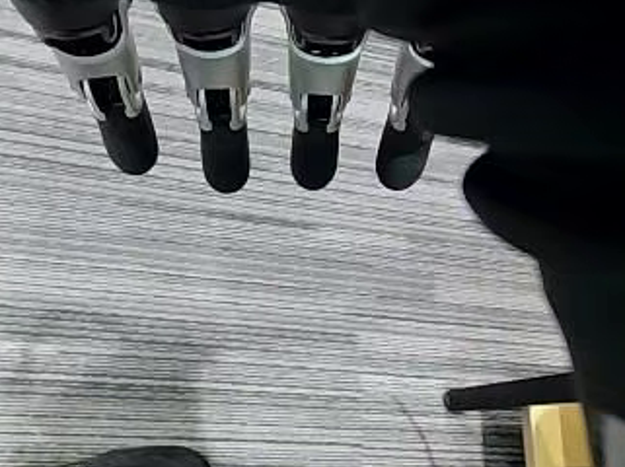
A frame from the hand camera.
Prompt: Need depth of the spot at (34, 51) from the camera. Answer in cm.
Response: 59.3 cm.

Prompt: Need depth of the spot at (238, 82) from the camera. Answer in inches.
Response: 6.7 in.

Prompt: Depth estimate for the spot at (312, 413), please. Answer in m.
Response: 0.572 m.

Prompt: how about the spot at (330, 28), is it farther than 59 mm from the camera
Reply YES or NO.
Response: YES.

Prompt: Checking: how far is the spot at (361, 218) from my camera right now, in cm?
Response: 65.1 cm.

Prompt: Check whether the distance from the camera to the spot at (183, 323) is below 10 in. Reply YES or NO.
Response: NO.

